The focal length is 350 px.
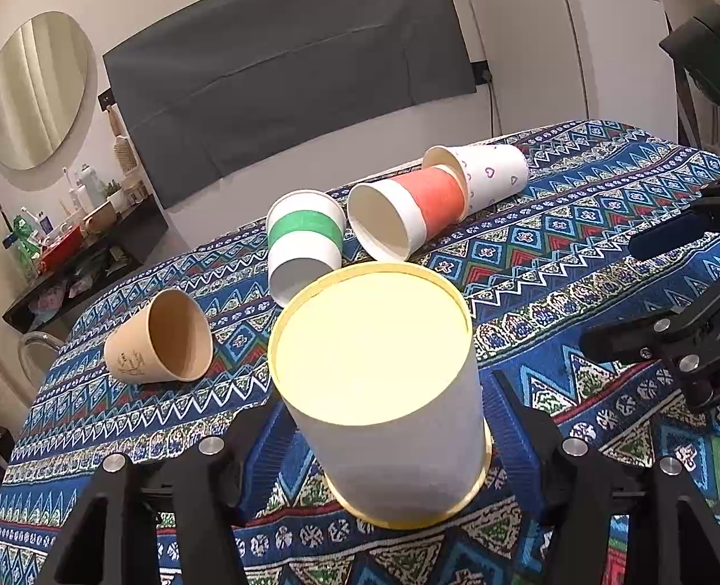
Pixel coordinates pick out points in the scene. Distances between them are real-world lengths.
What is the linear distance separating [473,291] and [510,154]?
0.162 meters

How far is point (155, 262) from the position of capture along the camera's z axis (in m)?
1.132

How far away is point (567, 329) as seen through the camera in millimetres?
178

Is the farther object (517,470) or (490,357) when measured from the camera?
(490,357)

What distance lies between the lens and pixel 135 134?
896 mm

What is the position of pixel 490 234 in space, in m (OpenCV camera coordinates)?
(0.111, -0.049, 0.286)

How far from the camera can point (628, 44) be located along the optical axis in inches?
22.38

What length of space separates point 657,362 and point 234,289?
362 millimetres

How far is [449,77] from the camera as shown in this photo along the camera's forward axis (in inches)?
40.42

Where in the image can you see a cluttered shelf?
(76, 257)

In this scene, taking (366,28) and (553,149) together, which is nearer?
(553,149)

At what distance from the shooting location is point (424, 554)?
0.366 feet

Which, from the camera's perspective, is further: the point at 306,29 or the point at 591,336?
the point at 306,29

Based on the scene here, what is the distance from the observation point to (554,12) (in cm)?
60.4

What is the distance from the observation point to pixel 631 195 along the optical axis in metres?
0.268

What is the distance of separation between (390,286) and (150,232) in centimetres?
107.6

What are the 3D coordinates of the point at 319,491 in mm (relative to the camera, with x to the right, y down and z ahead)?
(-21, 95, 150)

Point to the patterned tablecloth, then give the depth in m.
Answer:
(565,269), 0.218 m

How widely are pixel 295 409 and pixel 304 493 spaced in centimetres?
9.1

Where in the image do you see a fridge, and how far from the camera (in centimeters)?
(565,38), 63.0 centimeters
